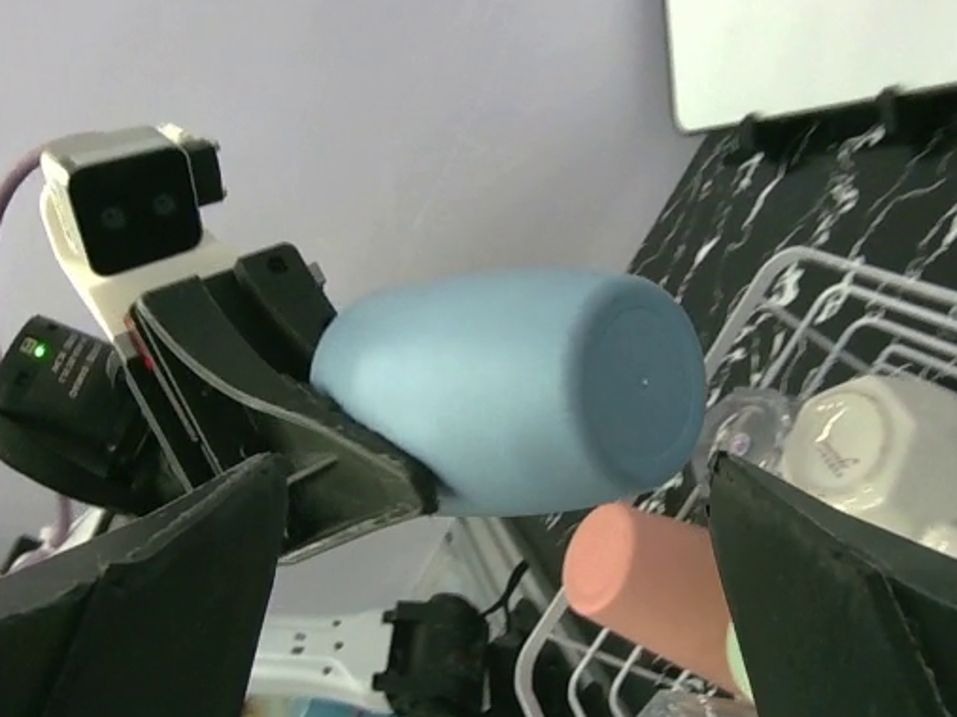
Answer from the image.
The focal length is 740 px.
What depth direction, closer to the camera or farther from it, takes the pink cup to the blue tumbler?
[A] closer
[B] farther
A
If someone slid the blue tumbler over to the pink cup, would it travel up or down in the frame?
[A] down
[B] up
A
Is the blue tumbler small enough across to fit between gripper fingers set to 40 mm?
[A] Yes
[B] No
B
If the camera stays put, does the pink cup need to go right or left to end up horizontally centred?
[A] left
[B] right
A
